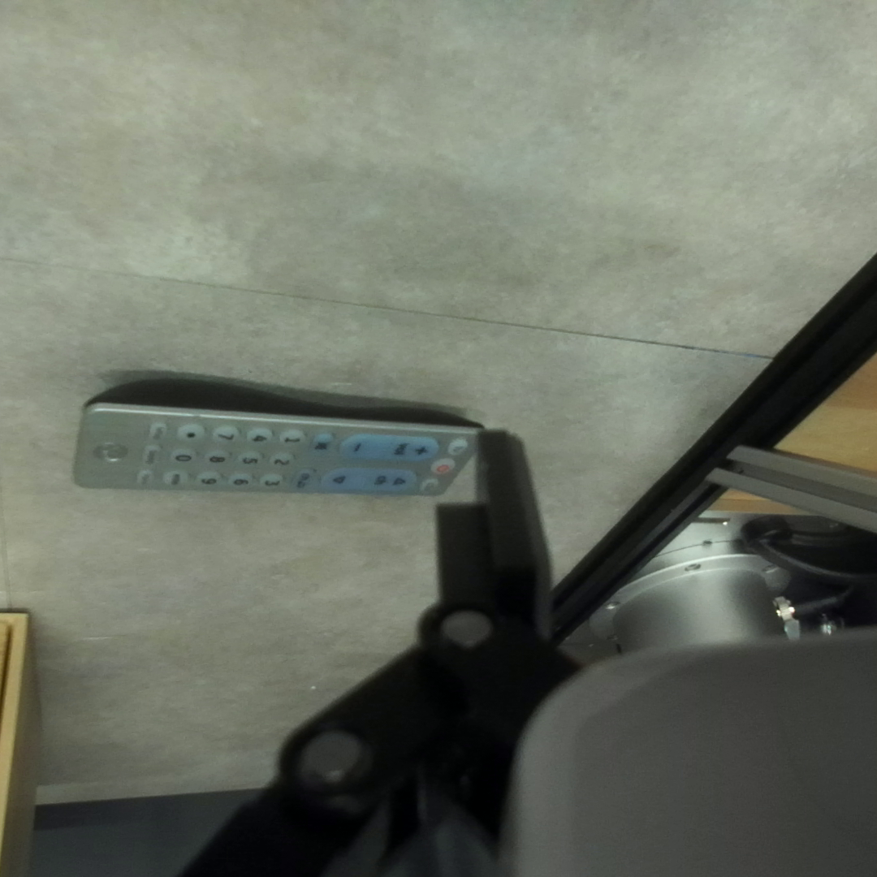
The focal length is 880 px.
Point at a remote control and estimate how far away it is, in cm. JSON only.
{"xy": [179, 434], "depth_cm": 30.3}
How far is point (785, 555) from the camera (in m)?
0.481
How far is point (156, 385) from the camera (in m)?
0.317
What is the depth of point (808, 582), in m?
0.534
